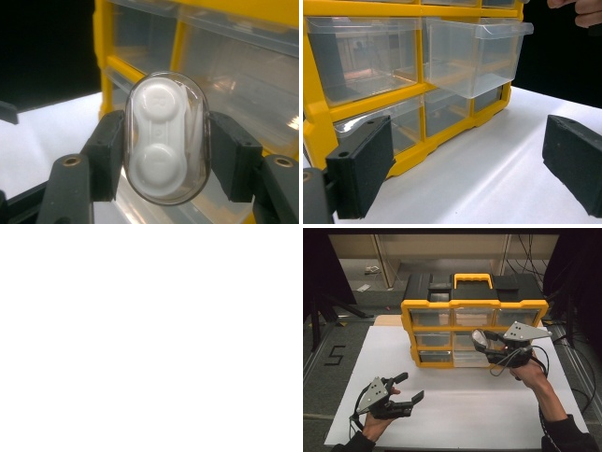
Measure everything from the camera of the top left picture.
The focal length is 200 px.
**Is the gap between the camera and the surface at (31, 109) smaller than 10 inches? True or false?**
False.

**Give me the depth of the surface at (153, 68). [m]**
0.223 metres.

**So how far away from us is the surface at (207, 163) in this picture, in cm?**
8.0 centimetres.

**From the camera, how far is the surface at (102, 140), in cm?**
7.0 centimetres.

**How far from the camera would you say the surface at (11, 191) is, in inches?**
12.9 inches.

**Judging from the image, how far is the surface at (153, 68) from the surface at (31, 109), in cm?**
42.2 centimetres.

